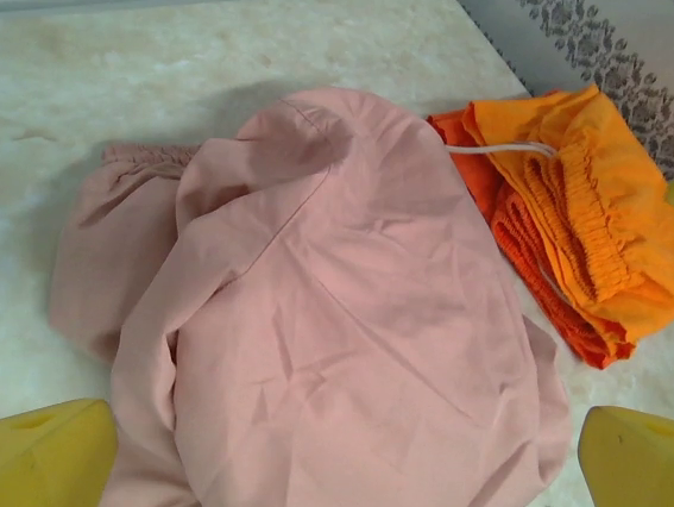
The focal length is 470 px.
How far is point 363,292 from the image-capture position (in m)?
0.271

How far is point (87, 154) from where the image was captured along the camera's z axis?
1.176 feet

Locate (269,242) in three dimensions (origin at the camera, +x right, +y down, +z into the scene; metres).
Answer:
(-0.035, -0.006, 0.246)

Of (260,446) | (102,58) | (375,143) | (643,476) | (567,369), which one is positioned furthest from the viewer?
(567,369)

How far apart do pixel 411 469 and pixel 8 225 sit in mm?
302

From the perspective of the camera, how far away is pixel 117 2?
43.7cm

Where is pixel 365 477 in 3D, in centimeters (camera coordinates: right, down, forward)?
(1.5, 11.8, 24.5)

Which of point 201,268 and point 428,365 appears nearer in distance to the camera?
point 201,268

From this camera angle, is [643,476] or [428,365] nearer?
[643,476]

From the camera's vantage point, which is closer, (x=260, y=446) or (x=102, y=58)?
(x=260, y=446)

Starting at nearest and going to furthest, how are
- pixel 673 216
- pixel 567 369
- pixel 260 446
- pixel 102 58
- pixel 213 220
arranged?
pixel 260 446, pixel 213 220, pixel 102 58, pixel 567 369, pixel 673 216

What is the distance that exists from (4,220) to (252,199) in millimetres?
185

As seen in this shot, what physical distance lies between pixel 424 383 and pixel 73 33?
0.403 meters

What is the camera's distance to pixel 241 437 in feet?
0.744

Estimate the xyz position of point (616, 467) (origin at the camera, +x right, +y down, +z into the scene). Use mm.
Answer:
(50, 38, 82)

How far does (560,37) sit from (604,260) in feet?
1.256

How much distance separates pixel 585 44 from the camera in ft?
2.097

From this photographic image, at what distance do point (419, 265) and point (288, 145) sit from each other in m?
0.118

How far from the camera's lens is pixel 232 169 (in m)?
0.295

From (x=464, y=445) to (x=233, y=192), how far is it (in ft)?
0.668

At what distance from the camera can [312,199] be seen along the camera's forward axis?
10.42 inches

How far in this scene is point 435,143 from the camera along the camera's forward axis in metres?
0.372

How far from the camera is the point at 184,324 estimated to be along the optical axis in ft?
0.768
